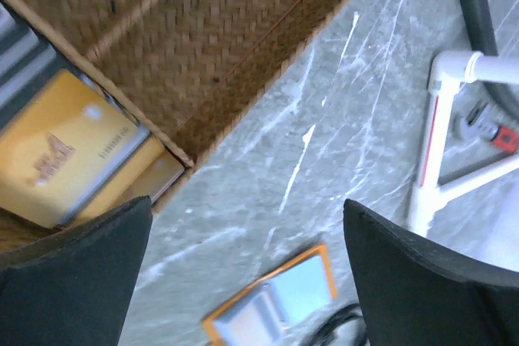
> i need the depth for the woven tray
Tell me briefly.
Around 23.8 cm.
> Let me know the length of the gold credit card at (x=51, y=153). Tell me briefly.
8.6 cm end to end.
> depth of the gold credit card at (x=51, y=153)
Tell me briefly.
Approximately 19.5 cm.
